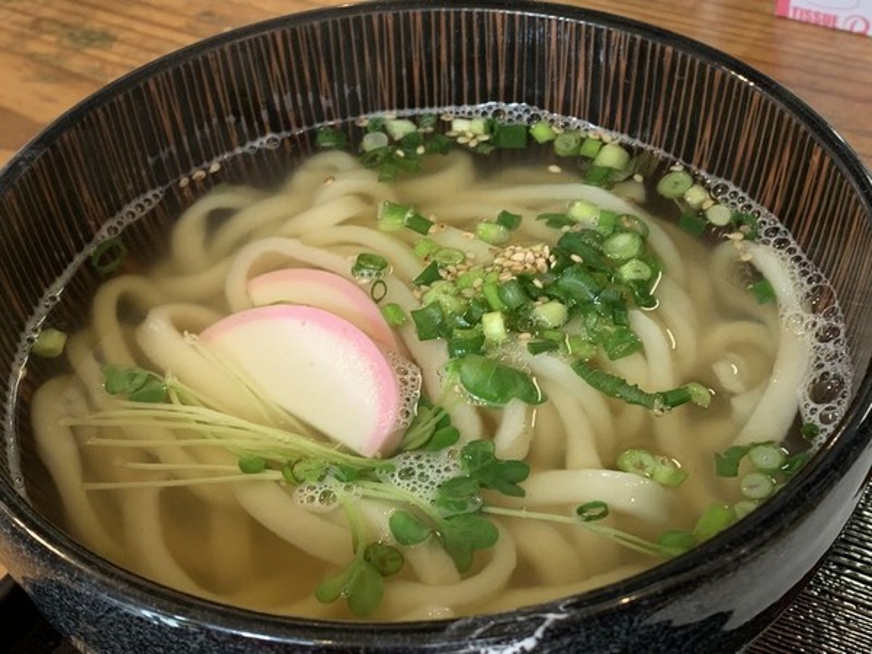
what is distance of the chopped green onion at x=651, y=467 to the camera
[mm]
308 mm
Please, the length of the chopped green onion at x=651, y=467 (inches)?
0.6 in
